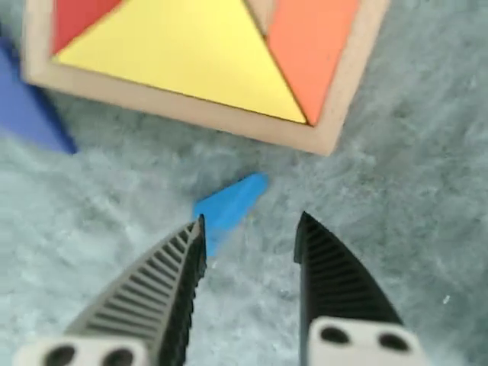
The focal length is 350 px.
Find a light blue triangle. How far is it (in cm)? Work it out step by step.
Pixel: (229, 206)
Opposite edges: (210, 194), (241, 218)
Apparent size = √((241 - 210)² + (218 - 194)²) = 39 px
True size ≈ 1.7 cm
Depth = focal length · true size / apparent size = 350 · 1.7 / 39 = 15.3 cm
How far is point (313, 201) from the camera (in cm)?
14.8
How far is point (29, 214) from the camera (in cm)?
16.0
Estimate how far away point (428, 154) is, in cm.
13.7
